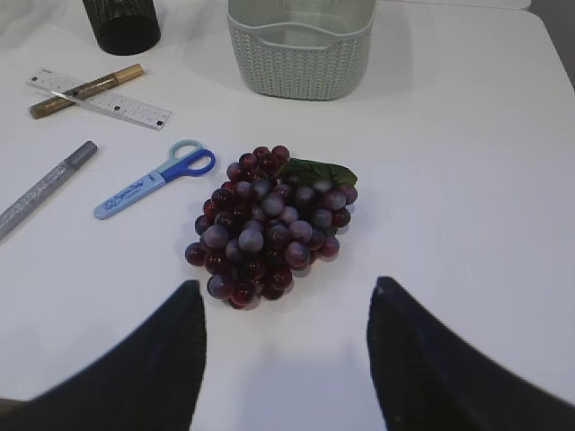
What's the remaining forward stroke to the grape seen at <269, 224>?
Along the gripper's pointing direction, the grape seen at <269, 224> lies ahead of the fingertips by 20.1 centimeters.
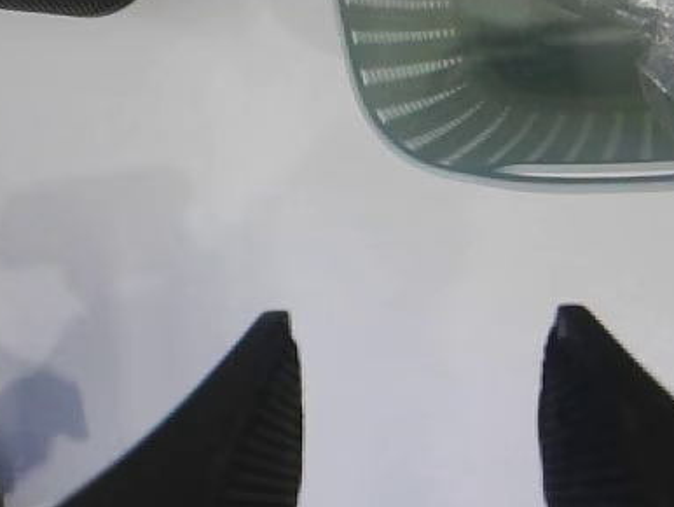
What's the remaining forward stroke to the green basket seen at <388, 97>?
Along the gripper's pointing direction, the green basket seen at <388, 97> lies ahead of the fingertips by 13.7 centimeters.
